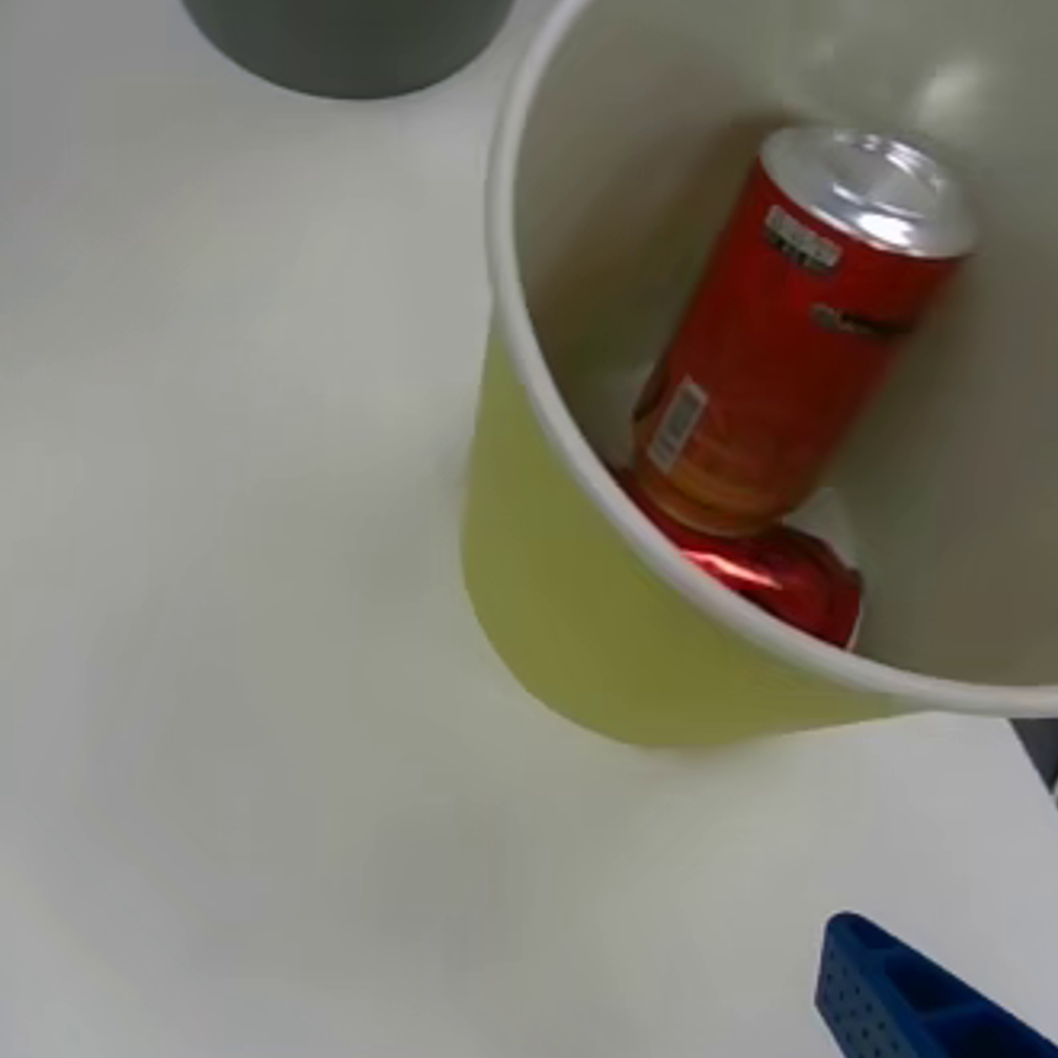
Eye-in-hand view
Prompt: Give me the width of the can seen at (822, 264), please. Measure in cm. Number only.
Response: 6.0

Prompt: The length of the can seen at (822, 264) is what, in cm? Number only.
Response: 12.9

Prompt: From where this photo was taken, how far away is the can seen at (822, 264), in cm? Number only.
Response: 35.1

